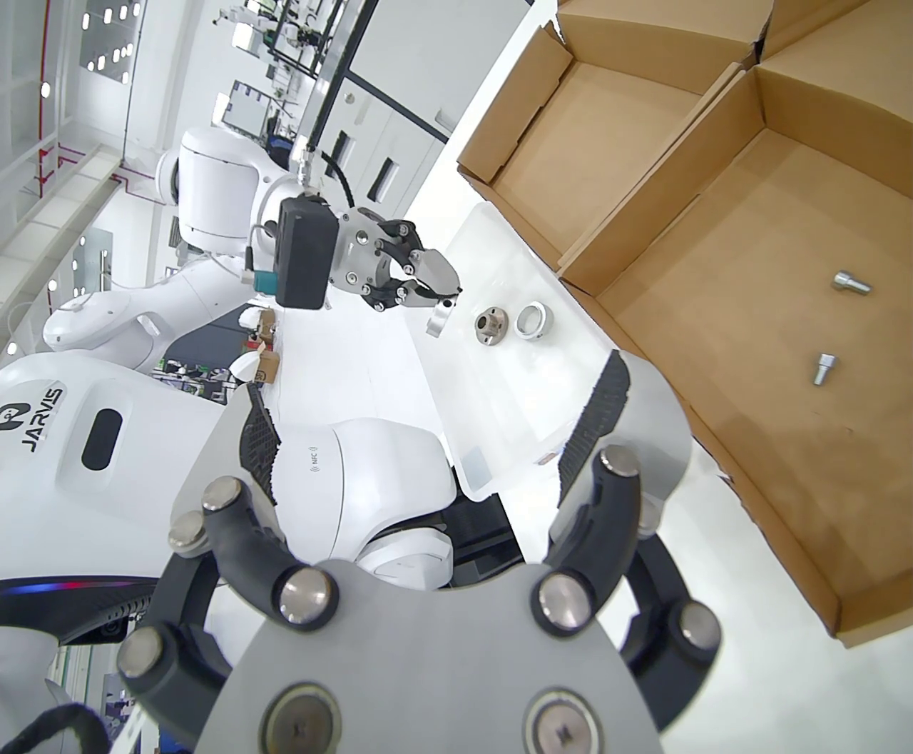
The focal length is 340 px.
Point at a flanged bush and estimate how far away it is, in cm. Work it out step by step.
Position in the image: (491, 326)
Edges: (491, 307), (491, 345)
Apparent size = 345 − 307 = 38 px
Physical size ≈ 5.3 cm
Distance = focal length × physical size / apparent size = 340 × 5.3 / 38 = 47.4 cm
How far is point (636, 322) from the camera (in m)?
0.330
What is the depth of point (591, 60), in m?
0.430
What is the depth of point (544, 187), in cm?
46.8
